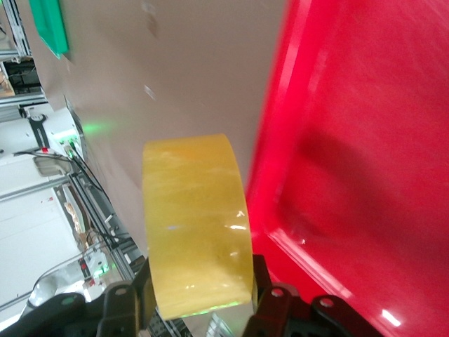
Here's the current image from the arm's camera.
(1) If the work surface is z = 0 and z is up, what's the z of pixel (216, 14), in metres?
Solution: 0.000 meters
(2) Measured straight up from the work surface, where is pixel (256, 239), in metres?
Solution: 0.016 meters
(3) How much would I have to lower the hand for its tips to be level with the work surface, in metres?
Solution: 0.138 meters
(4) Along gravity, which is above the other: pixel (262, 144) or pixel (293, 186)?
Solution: Pixel (262, 144)
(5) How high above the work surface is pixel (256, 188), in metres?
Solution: 0.026 meters
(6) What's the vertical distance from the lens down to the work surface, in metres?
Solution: 0.202 meters
